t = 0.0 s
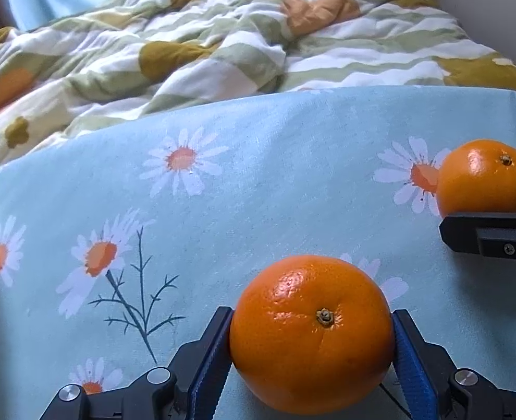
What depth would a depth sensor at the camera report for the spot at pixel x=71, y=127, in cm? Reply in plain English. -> About 51.6 centimetres.
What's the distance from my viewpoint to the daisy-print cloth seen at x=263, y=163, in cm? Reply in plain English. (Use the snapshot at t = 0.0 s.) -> I'd say 18.5 centimetres.
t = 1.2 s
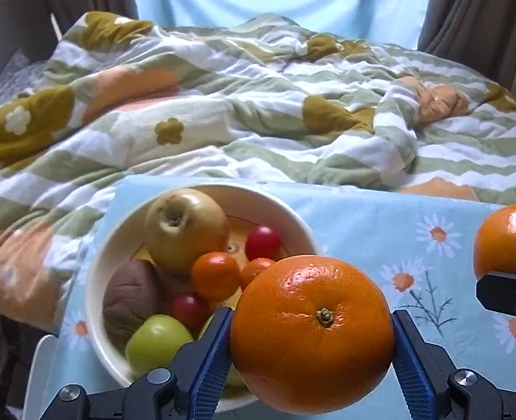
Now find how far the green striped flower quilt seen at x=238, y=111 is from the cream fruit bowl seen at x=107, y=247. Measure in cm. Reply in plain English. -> I'd say 51.1 centimetres.
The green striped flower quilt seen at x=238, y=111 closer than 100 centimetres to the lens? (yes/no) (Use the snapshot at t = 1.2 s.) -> yes
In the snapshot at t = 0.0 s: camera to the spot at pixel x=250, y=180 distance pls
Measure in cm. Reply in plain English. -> Estimated at 17.9 centimetres.
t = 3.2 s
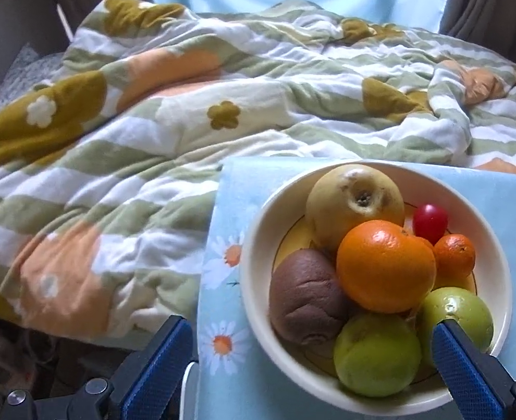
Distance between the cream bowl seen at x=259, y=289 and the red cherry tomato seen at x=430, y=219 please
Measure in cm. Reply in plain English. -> About 14.2 centimetres, straight-line.
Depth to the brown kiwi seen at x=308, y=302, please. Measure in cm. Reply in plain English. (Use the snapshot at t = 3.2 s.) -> About 18.3 centimetres from the camera.
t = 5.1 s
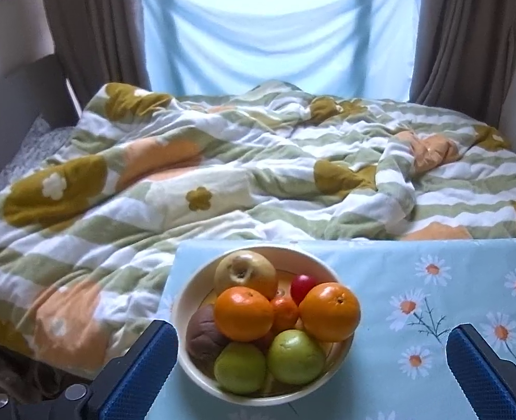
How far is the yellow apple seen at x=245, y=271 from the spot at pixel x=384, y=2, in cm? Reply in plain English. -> Approximately 145.3 centimetres.
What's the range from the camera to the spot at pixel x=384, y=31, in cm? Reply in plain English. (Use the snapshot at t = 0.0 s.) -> Approximately 61.4 centimetres.
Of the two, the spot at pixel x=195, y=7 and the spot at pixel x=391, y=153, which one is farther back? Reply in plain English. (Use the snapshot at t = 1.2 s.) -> The spot at pixel x=195, y=7, I'd say.
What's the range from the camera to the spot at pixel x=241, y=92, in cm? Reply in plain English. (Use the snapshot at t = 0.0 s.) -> It's roughly 46.0 centimetres from the lens.
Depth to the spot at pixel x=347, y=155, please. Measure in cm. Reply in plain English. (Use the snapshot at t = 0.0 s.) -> The depth is 18.3 centimetres.
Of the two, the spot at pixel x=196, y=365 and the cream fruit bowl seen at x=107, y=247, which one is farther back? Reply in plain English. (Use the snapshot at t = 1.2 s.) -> The cream fruit bowl seen at x=107, y=247 sits farther back.
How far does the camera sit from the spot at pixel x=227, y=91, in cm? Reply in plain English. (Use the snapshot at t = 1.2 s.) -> It's about 79.5 centimetres away.
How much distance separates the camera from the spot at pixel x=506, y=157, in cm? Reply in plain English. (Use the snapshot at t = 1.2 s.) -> It's 64.2 centimetres away.
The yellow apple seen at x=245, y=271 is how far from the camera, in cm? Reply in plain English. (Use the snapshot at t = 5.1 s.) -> Estimated at 34.0 centimetres.
